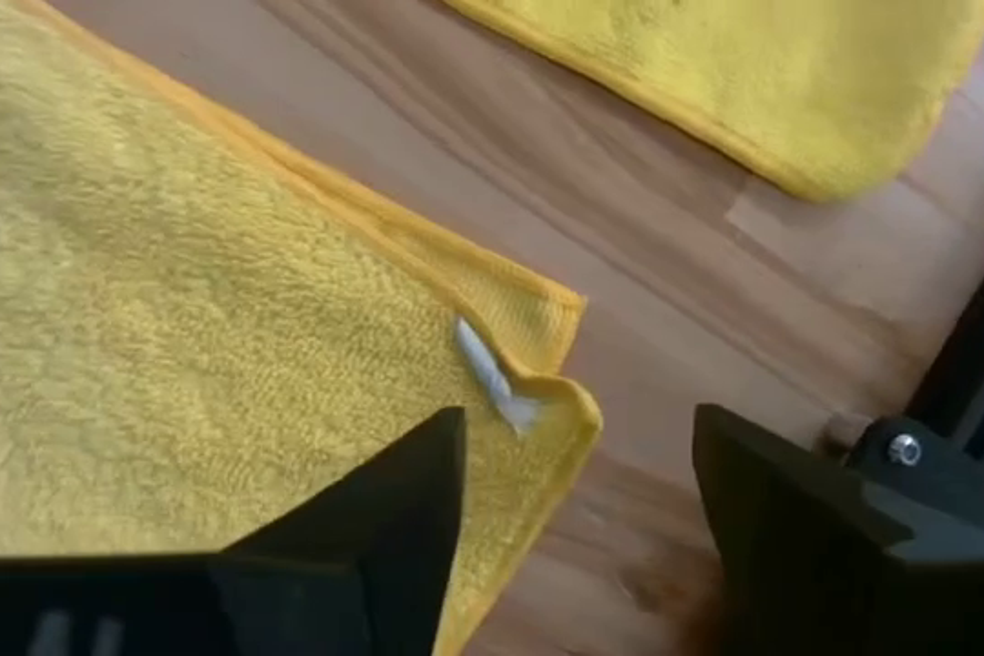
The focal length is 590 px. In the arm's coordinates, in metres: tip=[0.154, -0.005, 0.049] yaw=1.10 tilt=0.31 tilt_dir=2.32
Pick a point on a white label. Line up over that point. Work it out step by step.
White label: pixel (491, 372)
Spot straight below the gripper: (538, 379)
Gap right in the image: about -0.015 m
Gap up in the image: about 0.003 m
Image right, in the arm's axes = (cos(yaw), sin(yaw)) = (cos(1.10), sin(1.10)) = (0.454, 0.891)
Image up, in the arm's axes = (-sin(yaw), cos(yaw)) = (-0.891, 0.454)
Move = gap right * image right + gap up * image up = -0.015 * (0.454, 0.891) + 0.003 * (-0.891, 0.454) = (-0.009, -0.012) m
New position = tip + move = (0.154, -0.005) + (-0.009, -0.012) = (0.145, -0.017) m
Length of the move = sqrt((-0.009)^2 + (-0.012)^2) = 0.015 m
Lined up to begin with (within 0.02 m)? 0.015 < 0.02, so yes
